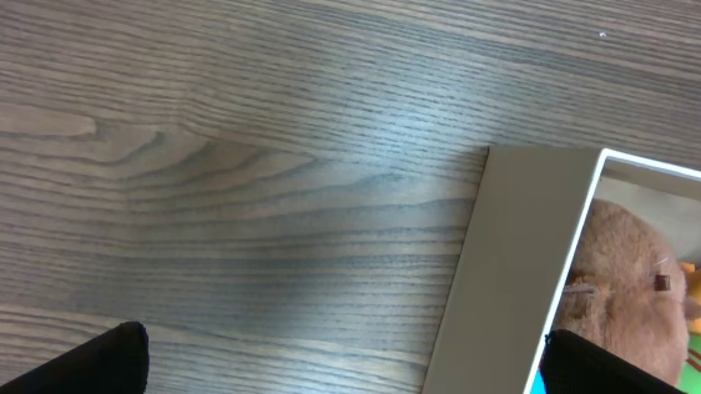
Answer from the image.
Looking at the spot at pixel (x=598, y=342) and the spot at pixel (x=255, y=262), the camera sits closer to the spot at pixel (x=598, y=342).
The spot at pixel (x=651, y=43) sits 260 mm from the camera.
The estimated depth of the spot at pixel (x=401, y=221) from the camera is 262 mm.
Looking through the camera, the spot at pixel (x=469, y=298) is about 240 mm away.
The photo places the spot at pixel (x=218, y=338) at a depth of 262 mm.
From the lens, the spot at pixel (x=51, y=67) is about 232 mm away.
